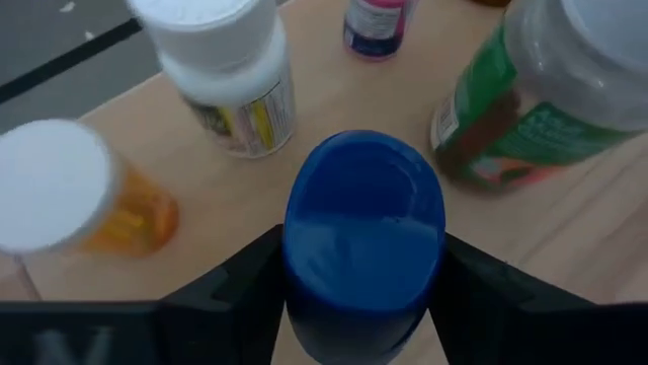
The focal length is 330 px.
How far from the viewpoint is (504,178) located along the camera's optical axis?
15.2 centimetres

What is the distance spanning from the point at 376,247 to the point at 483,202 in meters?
0.12

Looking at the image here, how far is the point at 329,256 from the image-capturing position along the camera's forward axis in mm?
76

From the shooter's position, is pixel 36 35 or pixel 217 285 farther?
pixel 36 35

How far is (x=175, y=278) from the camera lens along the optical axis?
16.1 centimetres

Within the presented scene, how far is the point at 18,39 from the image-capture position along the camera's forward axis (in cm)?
122.4

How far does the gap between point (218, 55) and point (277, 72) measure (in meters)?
0.03

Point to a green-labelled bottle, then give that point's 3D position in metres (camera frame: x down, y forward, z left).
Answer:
(537, 96), at (-0.029, 0.106, -0.069)

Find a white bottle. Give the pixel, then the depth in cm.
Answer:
(224, 74), 11.4 cm

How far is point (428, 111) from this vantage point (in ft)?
0.64

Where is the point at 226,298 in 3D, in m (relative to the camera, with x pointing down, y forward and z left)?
(0.021, 0.060, 0.018)

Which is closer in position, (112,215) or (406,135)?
(112,215)

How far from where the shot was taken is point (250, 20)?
10.3 cm

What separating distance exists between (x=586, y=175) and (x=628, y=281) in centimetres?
7.3

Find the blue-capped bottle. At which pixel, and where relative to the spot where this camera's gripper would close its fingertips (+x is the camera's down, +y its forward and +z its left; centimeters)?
[362,235], offset (-0.7, -3.1, 0.1)

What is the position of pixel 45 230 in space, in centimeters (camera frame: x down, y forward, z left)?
(1.4, 9.9, 8.6)

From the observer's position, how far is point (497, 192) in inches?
6.80

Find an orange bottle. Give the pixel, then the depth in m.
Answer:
(76, 198), 0.103 m

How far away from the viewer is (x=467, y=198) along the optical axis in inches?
7.00

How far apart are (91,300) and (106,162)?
91mm

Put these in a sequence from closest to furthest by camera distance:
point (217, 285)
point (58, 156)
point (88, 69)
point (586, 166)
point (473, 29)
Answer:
1. point (217, 285)
2. point (58, 156)
3. point (473, 29)
4. point (586, 166)
5. point (88, 69)
